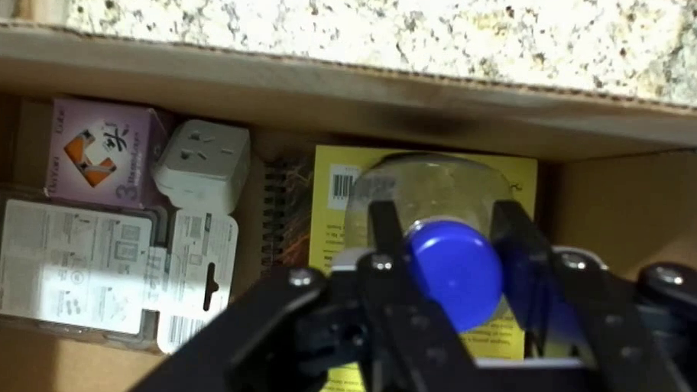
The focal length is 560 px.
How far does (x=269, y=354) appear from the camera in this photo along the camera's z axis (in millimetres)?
102

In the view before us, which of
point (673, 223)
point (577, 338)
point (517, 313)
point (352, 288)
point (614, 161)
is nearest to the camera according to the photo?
point (577, 338)

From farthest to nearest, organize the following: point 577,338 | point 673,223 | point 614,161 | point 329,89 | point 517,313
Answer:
point 614,161 → point 673,223 → point 329,89 → point 517,313 → point 577,338

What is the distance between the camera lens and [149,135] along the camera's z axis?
34.6 cm

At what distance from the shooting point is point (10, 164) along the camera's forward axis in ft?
1.317

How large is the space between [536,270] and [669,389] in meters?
0.055

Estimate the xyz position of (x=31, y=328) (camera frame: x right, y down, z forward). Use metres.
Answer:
(-0.219, 0.091, 0.389)

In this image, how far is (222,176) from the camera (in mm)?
347

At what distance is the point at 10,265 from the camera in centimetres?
38.3

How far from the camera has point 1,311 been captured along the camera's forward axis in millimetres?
386

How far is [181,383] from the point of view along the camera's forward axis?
3.54 inches

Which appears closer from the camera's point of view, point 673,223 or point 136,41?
point 136,41

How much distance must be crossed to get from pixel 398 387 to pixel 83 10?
40.3 centimetres

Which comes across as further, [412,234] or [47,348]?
[47,348]

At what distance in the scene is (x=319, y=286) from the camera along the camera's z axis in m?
0.119

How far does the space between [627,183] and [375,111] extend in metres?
0.126

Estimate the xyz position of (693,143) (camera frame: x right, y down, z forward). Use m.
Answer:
(0.116, -0.018, 0.189)

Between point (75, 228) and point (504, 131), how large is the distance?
296 millimetres

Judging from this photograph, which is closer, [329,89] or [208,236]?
[329,89]

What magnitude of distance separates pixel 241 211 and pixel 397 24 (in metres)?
0.169

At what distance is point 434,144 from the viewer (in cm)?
35.7

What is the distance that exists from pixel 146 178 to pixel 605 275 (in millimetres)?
292

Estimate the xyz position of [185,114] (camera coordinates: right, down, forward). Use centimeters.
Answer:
(-10.9, -5.5, 37.4)
